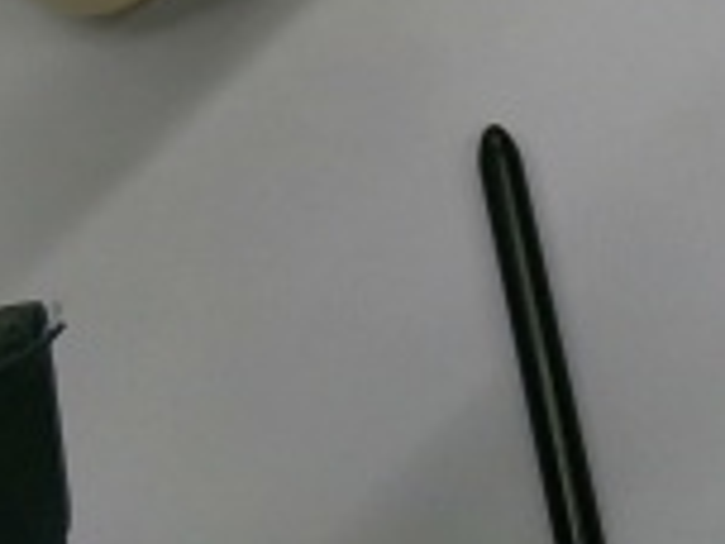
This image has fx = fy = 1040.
proximity winner the pen at [565, 484] vs the spot at [145, 350] - the pen at [565, 484]
the spot at [627, 59] ↔ the pen at [565, 484] distance - 7.2cm
viewer distance to the spot at [341, 178] - 18.0cm
camera range to the spot at [326, 69] - 18.7cm
the spot at [627, 59] observed depth - 17.3cm
